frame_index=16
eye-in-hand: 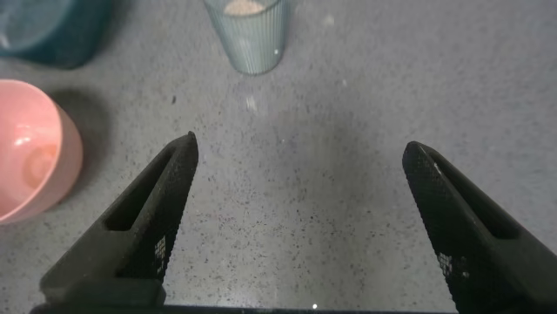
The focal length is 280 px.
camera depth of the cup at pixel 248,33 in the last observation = 27.5 cm.
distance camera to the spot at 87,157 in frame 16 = 33.4 cm.
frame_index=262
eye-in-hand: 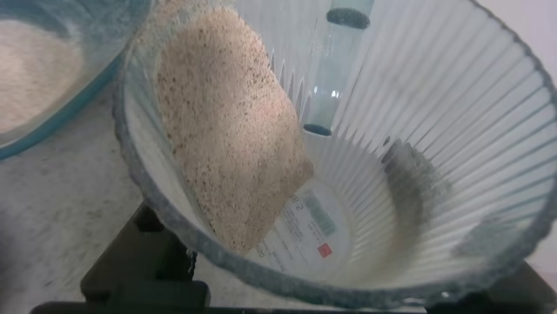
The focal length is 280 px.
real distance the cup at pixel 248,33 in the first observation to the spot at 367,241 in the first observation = 24.5 cm.
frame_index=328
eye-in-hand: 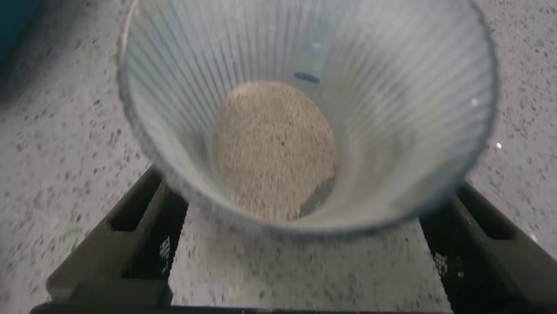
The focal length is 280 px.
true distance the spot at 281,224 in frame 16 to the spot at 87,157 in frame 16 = 24.5 cm.
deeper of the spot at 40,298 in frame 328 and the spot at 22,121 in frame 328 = The spot at 22,121 in frame 328.
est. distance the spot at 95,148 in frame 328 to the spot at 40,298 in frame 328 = 8.0 cm.
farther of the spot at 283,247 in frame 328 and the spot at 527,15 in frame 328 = The spot at 527,15 in frame 328.
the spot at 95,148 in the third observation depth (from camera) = 16.2 cm.
